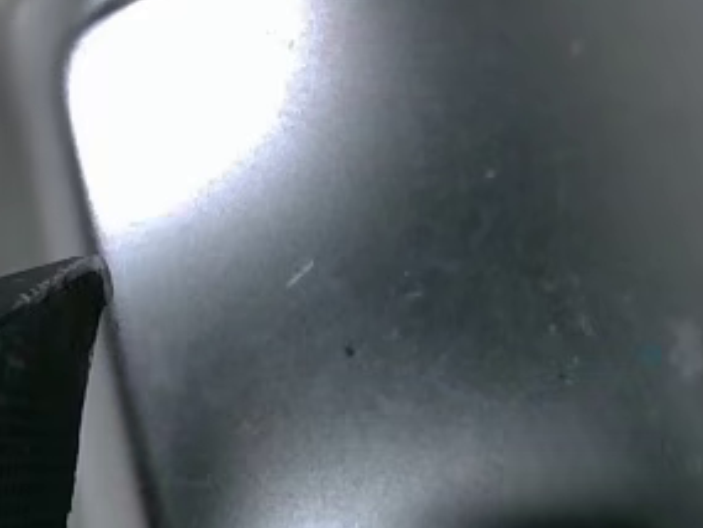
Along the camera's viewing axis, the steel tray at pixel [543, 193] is 140 mm out.
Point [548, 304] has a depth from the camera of 133 mm.
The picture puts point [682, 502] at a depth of 120 mm.
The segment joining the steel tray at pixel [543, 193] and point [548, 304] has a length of 18 mm.
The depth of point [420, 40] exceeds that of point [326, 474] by 29 mm.
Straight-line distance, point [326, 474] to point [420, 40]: 71 mm.
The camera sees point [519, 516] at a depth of 121 mm.
